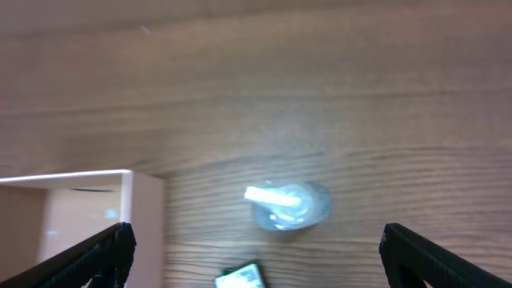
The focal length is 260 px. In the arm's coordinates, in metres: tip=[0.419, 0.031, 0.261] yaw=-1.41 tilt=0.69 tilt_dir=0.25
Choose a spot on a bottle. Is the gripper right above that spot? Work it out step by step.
Bottle: at (292, 205)
Where the gripper would land: (267, 218)
Offset right in the image ≈ 0.023 m
Offset up in the image ≈ 0.015 m
Image right, in the arm's axes = (cos(yaw), sin(yaw)) = (cos(-1.41), sin(-1.41)) = (0.160, -0.987)
Image up, in the arm's axes = (-sin(yaw), cos(yaw)) = (0.987, 0.160)
Move = offset right × image right + offset up × image up = 0.023 × (0.160, -0.987) + 0.015 × (0.987, 0.160) = (0.018, -0.020) m
Goal = tip + move = (0.419, 0.031) + (0.018, -0.020) = (0.437, 0.011) m
Distance to move = √(0.018² + (-0.020)²) = 0.027 m
Lined up (within 0.02 m)? 0.027 ≥ 0.02, so no
